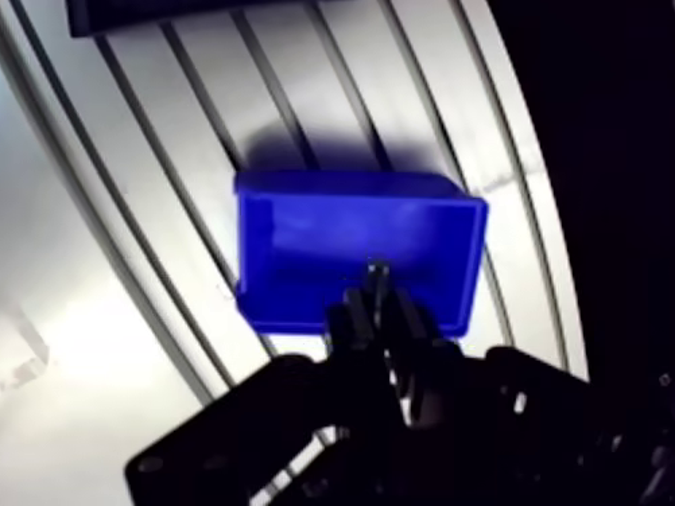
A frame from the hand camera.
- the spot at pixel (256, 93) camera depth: 36.1 cm
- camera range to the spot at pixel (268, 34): 34.4 cm
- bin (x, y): (295, 242)
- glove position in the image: glove not found
